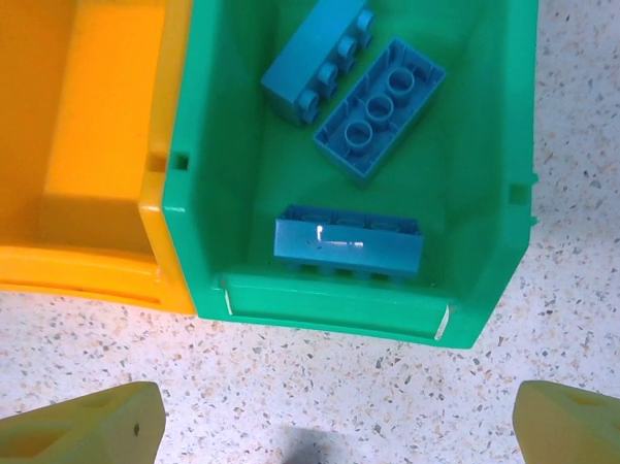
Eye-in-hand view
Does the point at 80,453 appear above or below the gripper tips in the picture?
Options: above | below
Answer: below
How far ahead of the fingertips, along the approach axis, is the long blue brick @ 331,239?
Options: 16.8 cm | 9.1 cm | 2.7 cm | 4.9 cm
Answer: 9.1 cm
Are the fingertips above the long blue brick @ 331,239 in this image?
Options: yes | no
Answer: no
